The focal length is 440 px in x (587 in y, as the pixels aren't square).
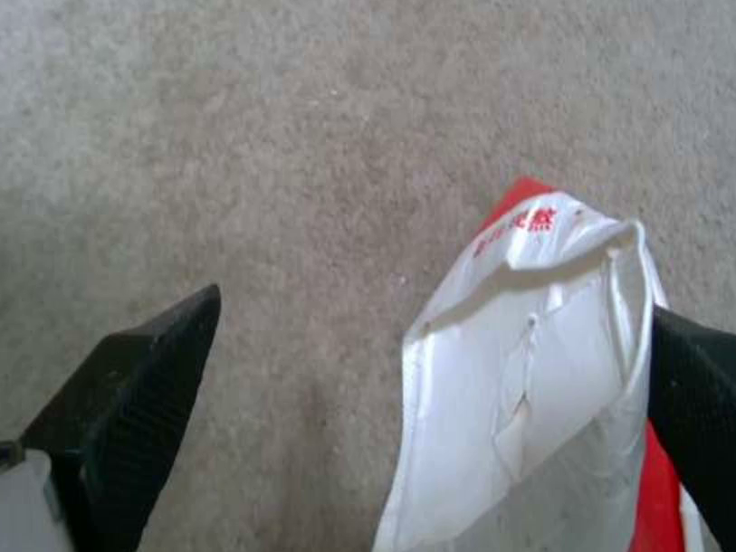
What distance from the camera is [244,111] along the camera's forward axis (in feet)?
0.79

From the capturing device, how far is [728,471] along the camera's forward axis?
8.1 centimetres

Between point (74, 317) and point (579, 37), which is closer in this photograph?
point (74, 317)

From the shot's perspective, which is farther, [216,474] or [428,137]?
[428,137]

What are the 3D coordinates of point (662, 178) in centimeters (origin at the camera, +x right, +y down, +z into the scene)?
(14.4, -3.6, 21.3)

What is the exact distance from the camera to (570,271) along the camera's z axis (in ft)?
0.38

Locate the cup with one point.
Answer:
(524, 389)

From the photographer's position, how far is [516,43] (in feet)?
0.85

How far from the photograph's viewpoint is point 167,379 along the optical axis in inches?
3.66

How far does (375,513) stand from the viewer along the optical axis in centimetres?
15.4

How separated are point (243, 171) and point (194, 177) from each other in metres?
0.03

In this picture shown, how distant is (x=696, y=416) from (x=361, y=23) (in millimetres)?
239

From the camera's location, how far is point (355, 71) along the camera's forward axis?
251mm

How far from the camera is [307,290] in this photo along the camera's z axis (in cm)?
19.2

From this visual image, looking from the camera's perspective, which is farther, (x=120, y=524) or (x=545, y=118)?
(x=545, y=118)

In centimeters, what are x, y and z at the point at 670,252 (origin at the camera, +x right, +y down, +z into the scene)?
(13.5, -0.8, 19.5)

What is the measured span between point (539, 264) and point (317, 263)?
0.10 m

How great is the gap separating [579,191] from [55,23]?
319mm
